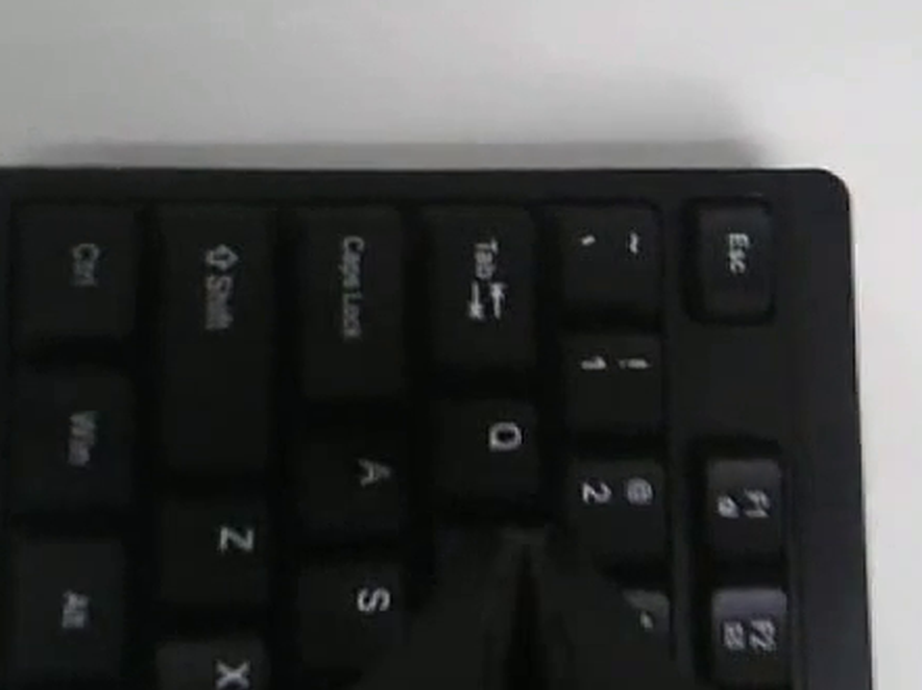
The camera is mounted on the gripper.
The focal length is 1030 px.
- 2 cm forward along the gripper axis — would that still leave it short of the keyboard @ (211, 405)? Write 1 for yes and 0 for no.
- 1
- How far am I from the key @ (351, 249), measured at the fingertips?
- The gap is 6.4 cm.
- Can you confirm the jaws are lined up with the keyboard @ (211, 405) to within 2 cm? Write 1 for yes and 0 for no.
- 0
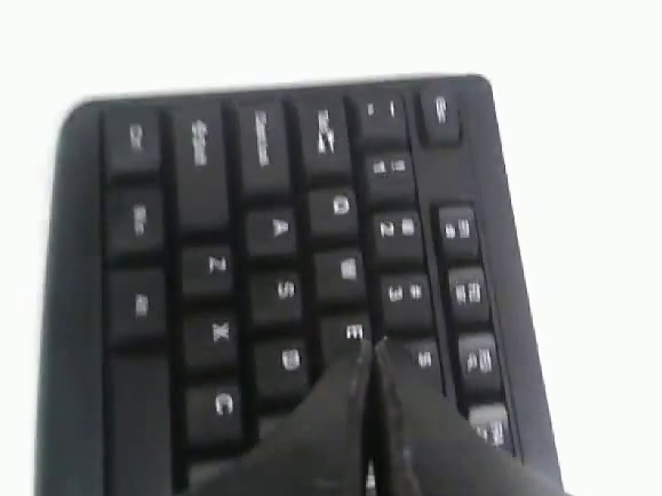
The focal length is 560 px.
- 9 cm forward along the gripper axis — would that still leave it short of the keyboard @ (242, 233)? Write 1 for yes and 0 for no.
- 0
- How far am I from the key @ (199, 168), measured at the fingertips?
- The gap is 9.3 cm.
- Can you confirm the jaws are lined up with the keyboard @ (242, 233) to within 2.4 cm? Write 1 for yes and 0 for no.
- 0
